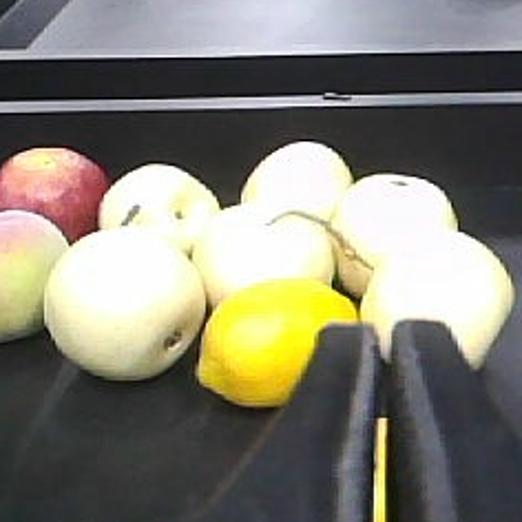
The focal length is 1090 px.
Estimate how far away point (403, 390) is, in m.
0.10
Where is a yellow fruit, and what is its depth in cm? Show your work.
Position in the image: (259, 335)
Opposite edges: (219, 392), (313, 280)
Apparent size = √((313 − 219)² + (392 − 280)²) = 146 px
True size ≈ 7.6 cm
Distance from the camera = focal length × true size / apparent size = 1090 × 7.6 / 146 = 56.7 cm
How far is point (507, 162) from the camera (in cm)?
83.8
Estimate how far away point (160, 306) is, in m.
0.59
